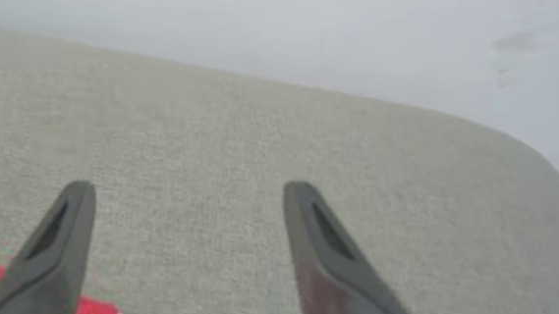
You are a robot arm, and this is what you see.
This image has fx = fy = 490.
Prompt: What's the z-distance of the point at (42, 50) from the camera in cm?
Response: 38.7 cm

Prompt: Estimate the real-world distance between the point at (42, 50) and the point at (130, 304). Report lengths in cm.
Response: 26.8 cm

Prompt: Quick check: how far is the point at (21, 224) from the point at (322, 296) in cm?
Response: 21.0 cm

